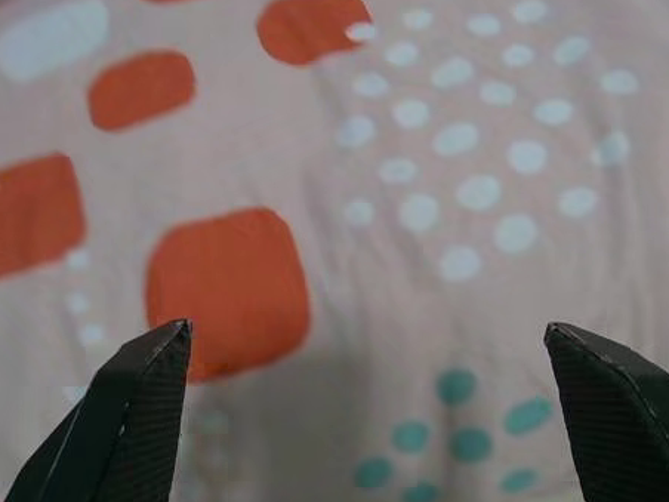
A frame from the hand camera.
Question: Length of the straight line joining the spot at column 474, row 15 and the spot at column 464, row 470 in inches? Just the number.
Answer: 7

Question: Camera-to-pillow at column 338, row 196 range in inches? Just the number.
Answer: 8

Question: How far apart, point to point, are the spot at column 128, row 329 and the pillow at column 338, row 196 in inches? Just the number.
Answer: 3

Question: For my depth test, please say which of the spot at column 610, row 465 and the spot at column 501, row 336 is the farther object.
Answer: spot at column 501, row 336

